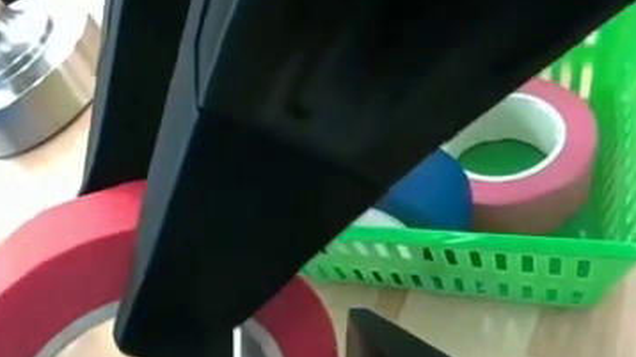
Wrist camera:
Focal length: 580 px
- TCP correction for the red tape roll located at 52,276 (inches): 1.4 to the left / 0.9 up
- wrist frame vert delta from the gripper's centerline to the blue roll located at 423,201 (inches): 0.1 up
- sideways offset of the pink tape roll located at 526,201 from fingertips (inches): 3.4 to the right
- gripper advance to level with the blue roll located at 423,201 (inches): 3.0
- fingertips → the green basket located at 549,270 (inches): 3.9
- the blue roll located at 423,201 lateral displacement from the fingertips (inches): 1.9 to the right
